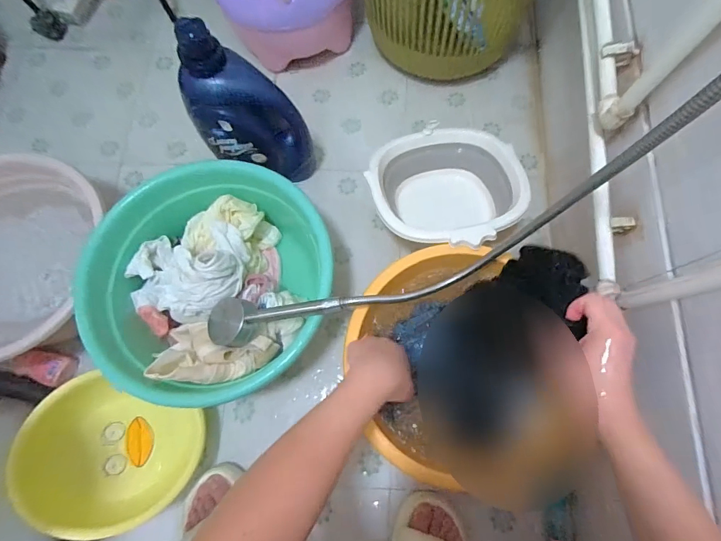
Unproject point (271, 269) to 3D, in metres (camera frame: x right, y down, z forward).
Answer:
(-0.168, -0.003, 0.725)

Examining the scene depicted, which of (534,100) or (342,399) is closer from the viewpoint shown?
(342,399)

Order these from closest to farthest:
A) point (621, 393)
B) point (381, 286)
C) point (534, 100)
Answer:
point (621, 393), point (381, 286), point (534, 100)

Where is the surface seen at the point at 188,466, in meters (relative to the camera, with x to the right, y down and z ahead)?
(-0.264, 0.306, 0.587)

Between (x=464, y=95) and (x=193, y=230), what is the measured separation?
63.1cm

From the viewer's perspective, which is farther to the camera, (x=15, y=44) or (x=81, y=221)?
(x=15, y=44)

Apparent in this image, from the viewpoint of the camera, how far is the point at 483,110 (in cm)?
81.1

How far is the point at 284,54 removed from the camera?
2.733ft

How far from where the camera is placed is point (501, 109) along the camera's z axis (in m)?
0.808

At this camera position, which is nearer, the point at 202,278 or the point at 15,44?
the point at 202,278

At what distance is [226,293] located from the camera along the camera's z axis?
2.025 feet

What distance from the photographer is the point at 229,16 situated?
79.7cm

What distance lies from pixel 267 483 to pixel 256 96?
22.03 inches

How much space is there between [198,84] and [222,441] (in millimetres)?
584

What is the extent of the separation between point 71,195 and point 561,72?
97.1 centimetres

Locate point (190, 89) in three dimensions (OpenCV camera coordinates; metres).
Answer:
(-0.252, -0.272, 0.581)

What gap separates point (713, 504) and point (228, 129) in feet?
2.563

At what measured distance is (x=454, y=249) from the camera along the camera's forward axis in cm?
58.6

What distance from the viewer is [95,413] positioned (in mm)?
611

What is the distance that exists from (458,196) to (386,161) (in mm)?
158

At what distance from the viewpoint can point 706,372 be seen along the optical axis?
33.4 centimetres

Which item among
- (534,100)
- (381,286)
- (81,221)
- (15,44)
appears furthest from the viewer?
(15,44)

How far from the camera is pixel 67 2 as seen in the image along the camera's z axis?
3.064 ft
